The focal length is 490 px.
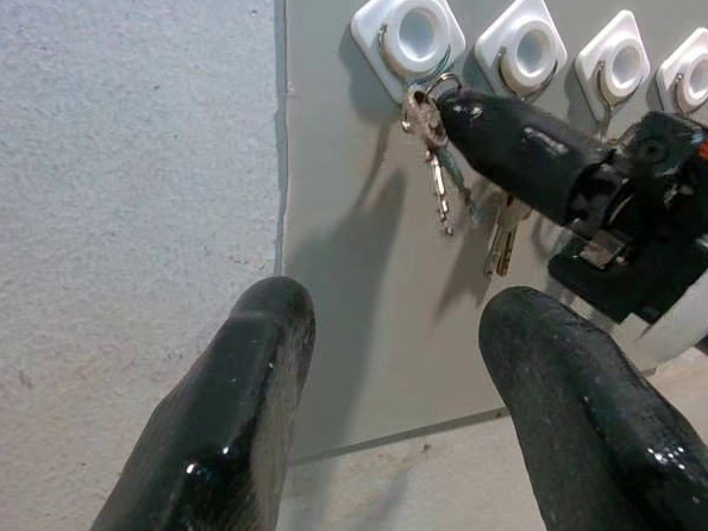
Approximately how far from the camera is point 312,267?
21.2cm

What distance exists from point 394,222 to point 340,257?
29 mm

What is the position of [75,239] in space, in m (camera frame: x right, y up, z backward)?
(-0.099, 0.009, -0.172)

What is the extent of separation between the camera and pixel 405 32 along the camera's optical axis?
0.183 metres

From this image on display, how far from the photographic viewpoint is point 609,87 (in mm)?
229

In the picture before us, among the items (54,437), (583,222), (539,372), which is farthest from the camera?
(54,437)

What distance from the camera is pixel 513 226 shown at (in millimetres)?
232

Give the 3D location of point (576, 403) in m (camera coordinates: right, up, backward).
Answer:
(0.030, -0.018, -0.064)

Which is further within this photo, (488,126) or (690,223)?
(488,126)

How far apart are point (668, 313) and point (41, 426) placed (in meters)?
0.222

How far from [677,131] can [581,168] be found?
2.7cm

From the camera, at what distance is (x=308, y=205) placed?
201mm

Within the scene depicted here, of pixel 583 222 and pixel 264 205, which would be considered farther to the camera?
pixel 264 205

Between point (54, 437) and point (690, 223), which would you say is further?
point (54, 437)

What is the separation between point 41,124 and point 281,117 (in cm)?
7.9

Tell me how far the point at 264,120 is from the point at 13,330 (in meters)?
0.118

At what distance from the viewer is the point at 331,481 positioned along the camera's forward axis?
10.46 inches

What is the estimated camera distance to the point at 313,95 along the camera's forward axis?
18.6 cm

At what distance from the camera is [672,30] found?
24.4cm

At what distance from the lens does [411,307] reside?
0.786 ft

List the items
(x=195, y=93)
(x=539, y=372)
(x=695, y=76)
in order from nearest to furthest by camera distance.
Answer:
1. (x=539, y=372)
2. (x=195, y=93)
3. (x=695, y=76)

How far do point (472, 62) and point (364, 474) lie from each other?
221 mm

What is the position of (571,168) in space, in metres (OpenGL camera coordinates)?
(0.065, 0.029, -0.144)
